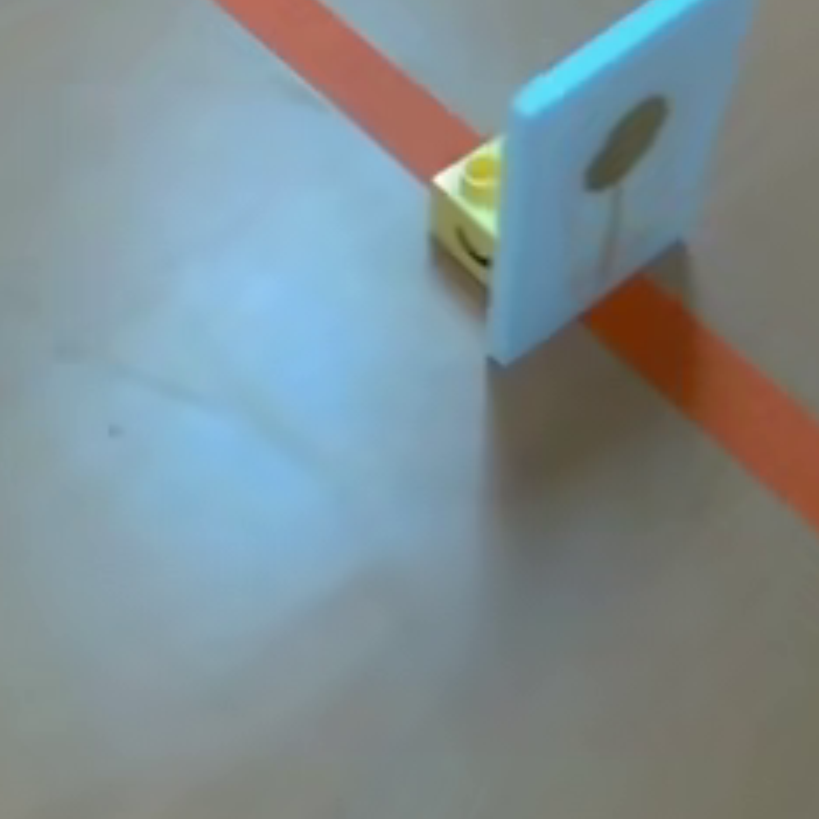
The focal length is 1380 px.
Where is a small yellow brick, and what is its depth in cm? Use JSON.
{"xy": [463, 197], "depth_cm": 28.7}
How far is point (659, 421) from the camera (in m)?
0.276
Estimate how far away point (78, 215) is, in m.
0.302
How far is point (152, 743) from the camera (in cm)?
24.5
